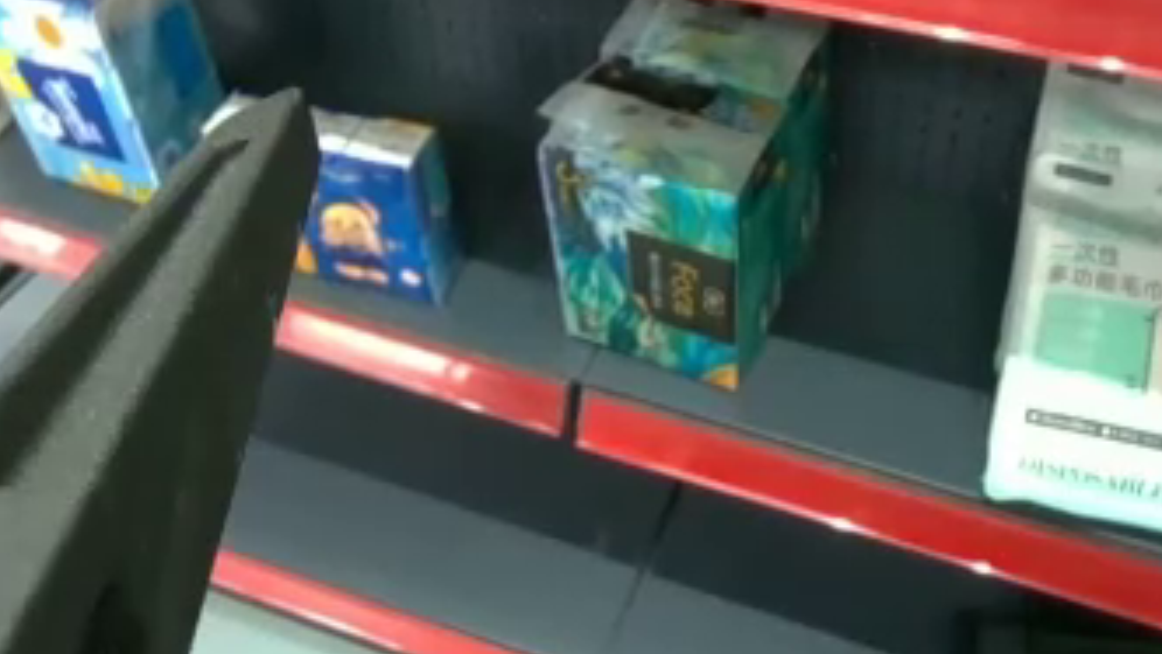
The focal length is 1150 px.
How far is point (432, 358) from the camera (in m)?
0.788
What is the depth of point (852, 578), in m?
1.032
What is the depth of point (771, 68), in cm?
73.0
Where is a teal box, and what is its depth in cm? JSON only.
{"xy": [89, 29], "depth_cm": 76.2}
